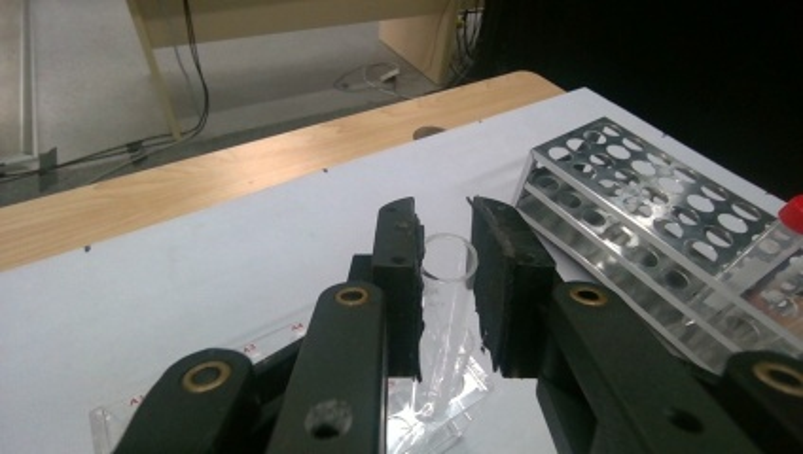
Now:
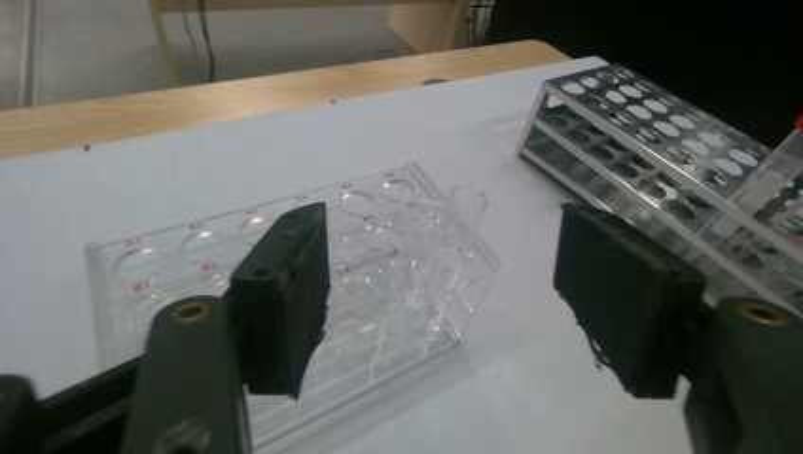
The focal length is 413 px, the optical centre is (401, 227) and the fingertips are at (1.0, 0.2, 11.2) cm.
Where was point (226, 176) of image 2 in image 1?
[224, 268]
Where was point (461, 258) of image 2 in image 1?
[458, 377]
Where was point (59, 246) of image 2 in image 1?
[66, 366]
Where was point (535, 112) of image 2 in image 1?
[525, 176]
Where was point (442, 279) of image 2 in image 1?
[446, 392]
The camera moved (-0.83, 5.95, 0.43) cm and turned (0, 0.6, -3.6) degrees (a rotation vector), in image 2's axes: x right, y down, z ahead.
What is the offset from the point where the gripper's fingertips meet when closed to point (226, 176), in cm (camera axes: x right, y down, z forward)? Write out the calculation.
Match in image 1: (224, 268)
Lens distortion: small
Corrected for the turn = (224, 268) rotated by (0, -0.6, 3.6) degrees = (217, 257)
Parallax in y = 257 - 176 = 81 px
Pixels from centre = 257 - 227 = 30 px
Depth = (focal length · move down - pixels from centre · move ahead) / parallax = (413 · 5.95 - 30 · 0.43) / 81 = (2457.35 - 12.9) / 81 = 2444.45 / 81 = 30.2 cm
Right of the camera = (x - centre x) · depth / focal length = (226 - 401) · 30.2 / 413 = -12.8 cm
Down from the camera = (y - centre y) · depth / focal length = (176 - 227) · 30.2 / 413 = -3.7 cm
Offset = (right, down, depth) - fingertips = (-12.8, -3.7, 30.2) - (1.0, 0.2, 11.2) = (-13.8, -3.9, 19.0) cm
Between the fingers? no
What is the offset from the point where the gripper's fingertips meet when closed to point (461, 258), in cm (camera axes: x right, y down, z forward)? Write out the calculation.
Match in image 1: (458, 377)
Lens distortion: small
Corrected for the turn = (458, 377) rotated by (0, -0.6, 3.6) degrees = (444, 380)
Parallax in y = 380 - 258 = 122 px
Pixels from centre = 380 - 227 = 153 px
Depth = (focal length · move down - pixels from centre · move ahead) / parallax = (413 · 5.95 - 153 · 0.43) / 122 = (2457.35 - 65.79) / 122 = 2391.56 / 122 = 19.6 cm
Right of the camera = (x - centre x) · depth / focal length = (461 - 401) · 19.6 / 413 = 2.8 cm
Down from the camera = (y - centre y) · depth / focal length = (258 - 227) · 19.6 / 413 = 1.5 cm
Offset = (right, down, depth) - fingertips = (2.8, 1.5, 19.6) - (1.0, 0.2, 11.2) = (1.8, 1.3, 8.4) cm
Between the fingers? no
